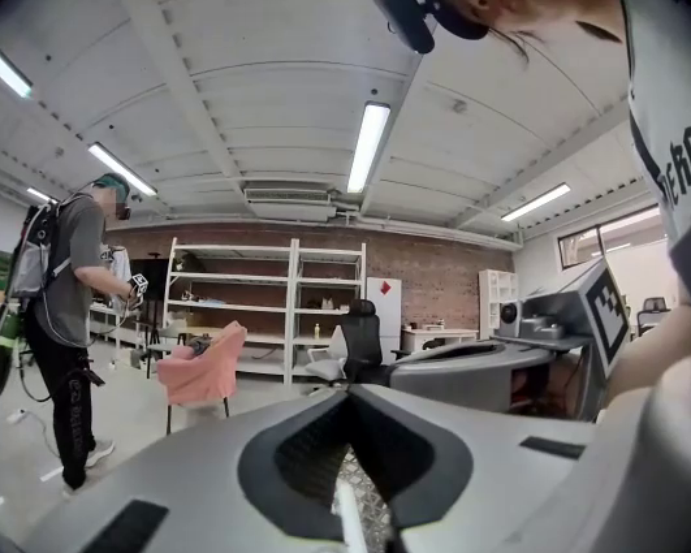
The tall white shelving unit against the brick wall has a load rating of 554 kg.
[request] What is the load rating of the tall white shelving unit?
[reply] 554 kg
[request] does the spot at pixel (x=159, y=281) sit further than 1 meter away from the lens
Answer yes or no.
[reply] Yes
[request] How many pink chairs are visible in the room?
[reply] There is one pink chair visible.
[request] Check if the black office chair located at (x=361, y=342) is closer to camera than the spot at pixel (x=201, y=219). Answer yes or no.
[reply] Yes
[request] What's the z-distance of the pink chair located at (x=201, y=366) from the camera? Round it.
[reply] Somewhere near 1.0 meters.
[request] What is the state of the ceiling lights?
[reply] Switched on
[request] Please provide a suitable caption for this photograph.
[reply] Two people work with equipment in a bright workshop furnished with shelves and chairs.
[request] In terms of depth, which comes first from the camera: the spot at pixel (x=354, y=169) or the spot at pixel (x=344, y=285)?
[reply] It's the spot at pixel (x=354, y=169).
